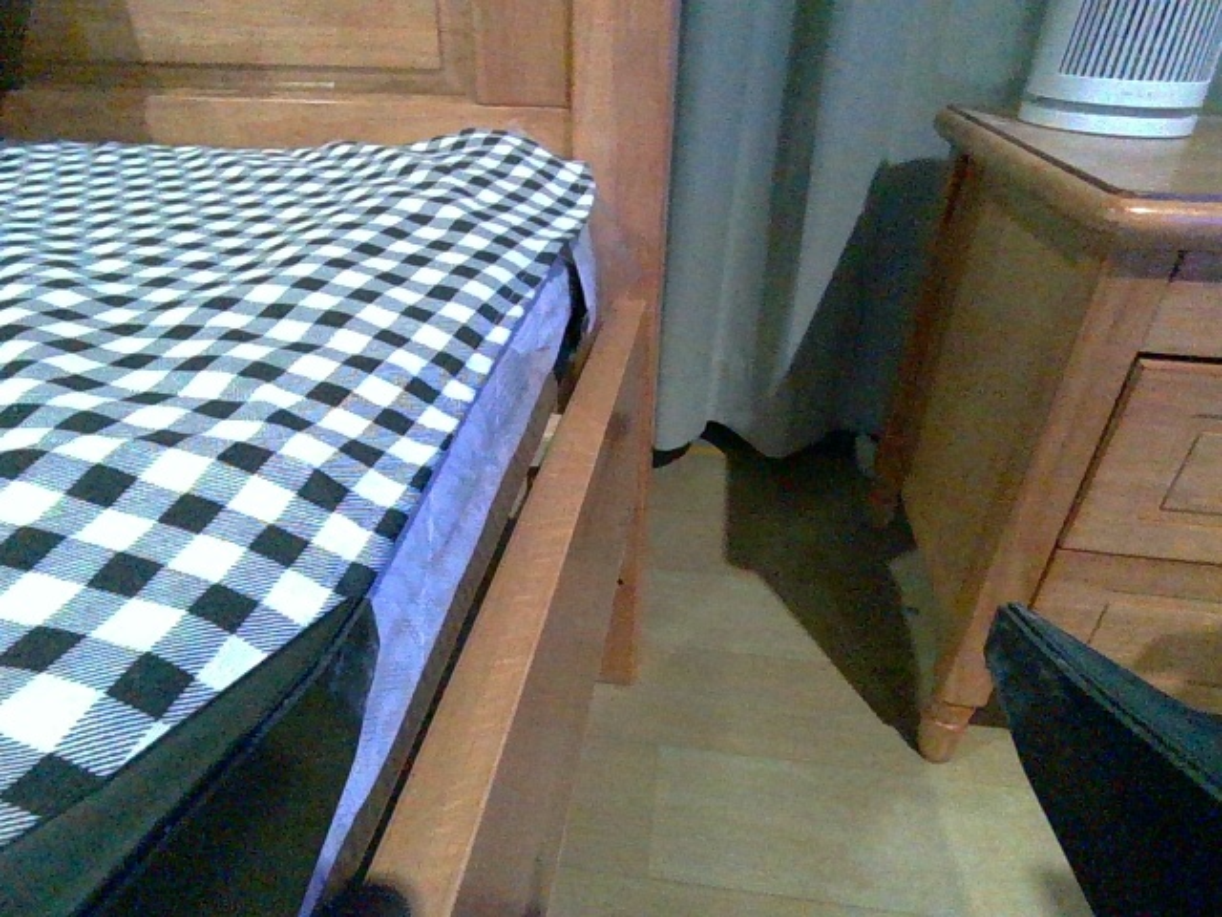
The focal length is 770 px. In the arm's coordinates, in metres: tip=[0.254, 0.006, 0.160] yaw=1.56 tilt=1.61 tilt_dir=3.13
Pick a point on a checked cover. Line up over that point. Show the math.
Checked cover: pixel (231, 383)
Going straight down, the gripper lands: below the image
Error right in the image ≈ -0.107 m
Error up in the image ≈ 0.108 m
Image right, in the arm's axes = (cos(yaw), sin(yaw)) = (cos(1.56), sin(1.56)) = (0.011, 1.000)
Image up, in the arm's axes = (-sin(yaw), cos(yaw)) = (-1.000, 0.011)
Move = error right * image right + error up * image up = -0.107 * (0.011, 1.000) + 0.108 * (-1.000, 0.011) = (-0.109, -0.106) m
Goal = tip + move = (0.254, 0.006) + (-0.109, -0.106) = (0.145, -0.100) m
Distance to move = sqrt((-0.109)^2 + (-0.106)^2) = 0.152 m
Lined up before moving (within 0.02 m)? 0.152 >= 0.02, so no
